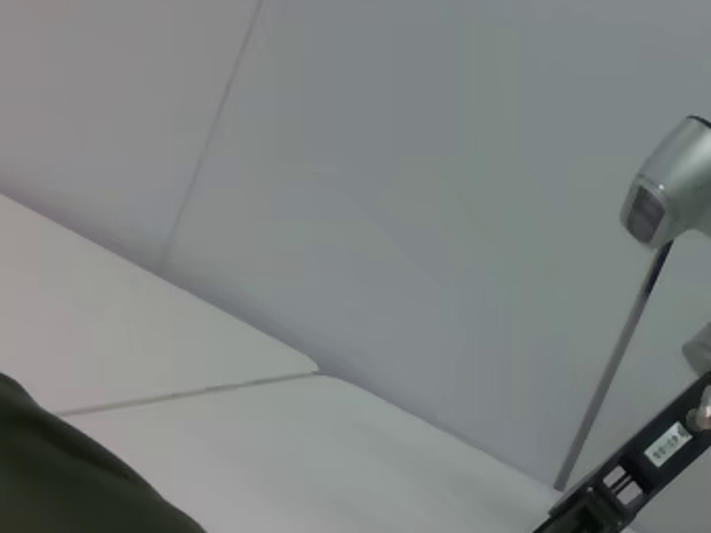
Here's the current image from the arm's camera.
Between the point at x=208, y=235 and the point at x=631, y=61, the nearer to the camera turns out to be the point at x=631, y=61.
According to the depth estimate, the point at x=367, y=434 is 848 millimeters from the camera.
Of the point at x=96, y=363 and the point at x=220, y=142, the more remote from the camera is the point at x=220, y=142.
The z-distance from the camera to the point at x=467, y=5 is 925 millimeters.
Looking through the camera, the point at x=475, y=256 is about 927 millimeters away.
